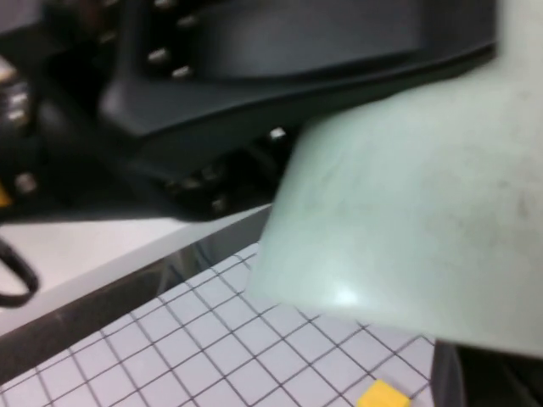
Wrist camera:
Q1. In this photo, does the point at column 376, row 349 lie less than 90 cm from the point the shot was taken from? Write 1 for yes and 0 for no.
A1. 1

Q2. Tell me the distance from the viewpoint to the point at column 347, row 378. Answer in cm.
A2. Approx. 53.0 cm.

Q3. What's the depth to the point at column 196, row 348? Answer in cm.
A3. Approx. 57.9 cm.

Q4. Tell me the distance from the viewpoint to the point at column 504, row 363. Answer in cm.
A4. Approx. 9.0 cm.

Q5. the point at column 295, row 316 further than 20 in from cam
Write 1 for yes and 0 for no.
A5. 1

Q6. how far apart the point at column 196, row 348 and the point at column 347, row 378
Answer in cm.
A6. Approx. 17.0 cm.

